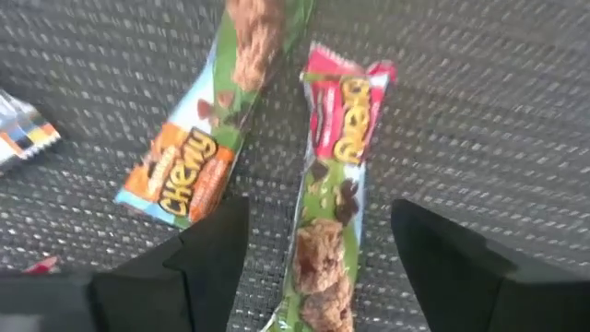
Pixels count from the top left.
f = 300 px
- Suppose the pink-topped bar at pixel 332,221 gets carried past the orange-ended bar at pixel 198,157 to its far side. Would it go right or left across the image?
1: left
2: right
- 1
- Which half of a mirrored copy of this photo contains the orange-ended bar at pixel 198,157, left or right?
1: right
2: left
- 1
